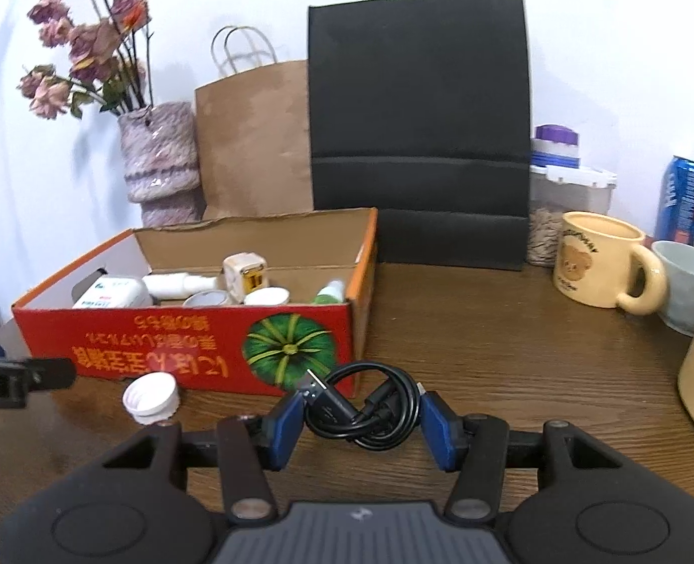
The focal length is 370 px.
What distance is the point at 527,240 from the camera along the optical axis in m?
0.389

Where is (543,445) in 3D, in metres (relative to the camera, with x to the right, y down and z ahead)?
(0.049, 0.041, 0.078)

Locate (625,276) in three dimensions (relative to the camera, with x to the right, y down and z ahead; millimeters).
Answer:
(270, -11, 291)

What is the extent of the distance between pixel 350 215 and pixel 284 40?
0.320m

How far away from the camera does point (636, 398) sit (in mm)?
194

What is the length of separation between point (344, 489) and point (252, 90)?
0.498m

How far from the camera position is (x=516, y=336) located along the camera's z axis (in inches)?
11.06

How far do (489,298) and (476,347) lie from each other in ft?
0.298

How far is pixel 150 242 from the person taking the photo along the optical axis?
1.476 ft

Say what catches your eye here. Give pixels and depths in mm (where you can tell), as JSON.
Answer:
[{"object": "red box", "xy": [186, 344], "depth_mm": 225}, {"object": "coiled black cable", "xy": [367, 407]}, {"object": "brown bag", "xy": [256, 144], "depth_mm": 486}, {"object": "black bag", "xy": [419, 124], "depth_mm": 379}, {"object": "bear mug", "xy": [602, 265], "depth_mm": 295}, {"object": "desk", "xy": [512, 350], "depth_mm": 265}]

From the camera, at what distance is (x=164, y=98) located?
1.839ft

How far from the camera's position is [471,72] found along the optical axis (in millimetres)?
337

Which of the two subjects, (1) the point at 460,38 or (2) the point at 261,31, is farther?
(2) the point at 261,31

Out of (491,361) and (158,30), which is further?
(158,30)

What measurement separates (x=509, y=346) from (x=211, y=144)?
0.496 meters

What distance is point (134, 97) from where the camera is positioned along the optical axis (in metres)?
0.470

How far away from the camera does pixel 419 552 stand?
0.043m

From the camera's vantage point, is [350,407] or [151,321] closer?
[350,407]
